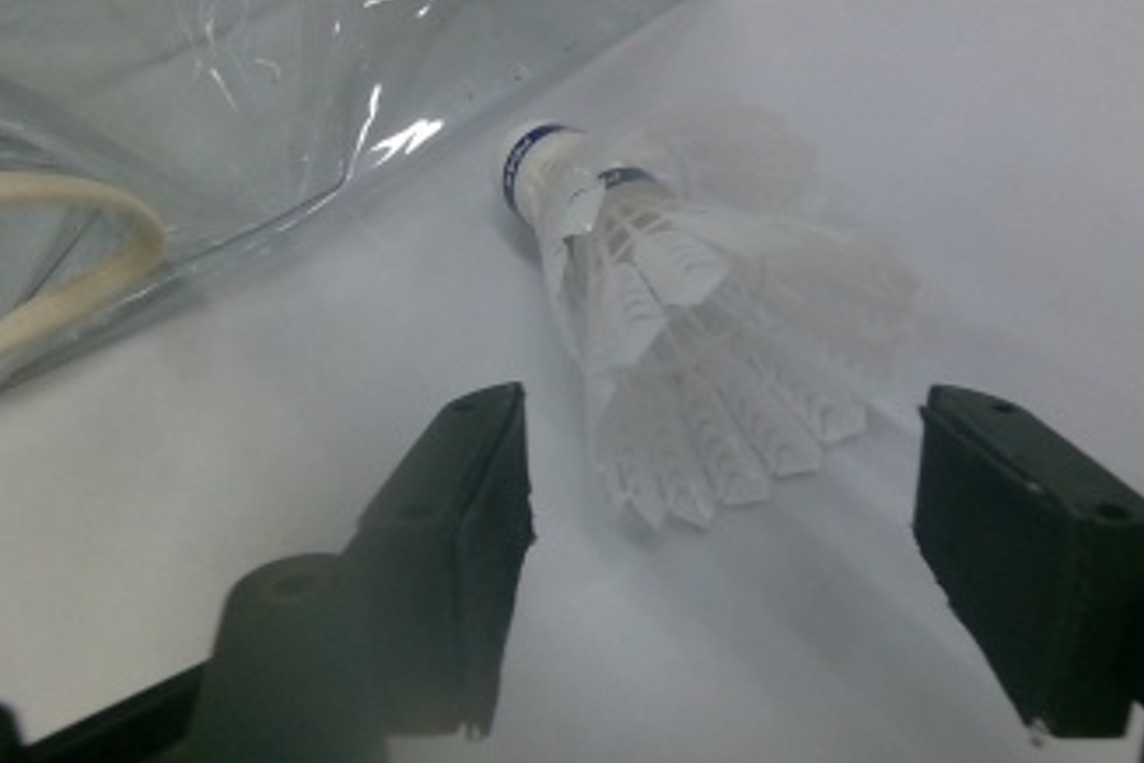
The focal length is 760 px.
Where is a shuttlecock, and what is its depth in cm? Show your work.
Pixel: (732, 306)
Endpoints: (667, 115), (788, 474)
Apparent size = √((788 − 667)² + (474 − 115)²) = 379 px
True size ≈ 7.7 cm
Depth = focal length × true size / apparent size = 760 × 7.7 / 379 = 15.4 cm
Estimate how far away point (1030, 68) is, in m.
0.21
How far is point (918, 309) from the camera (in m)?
0.17
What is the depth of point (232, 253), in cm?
20.6
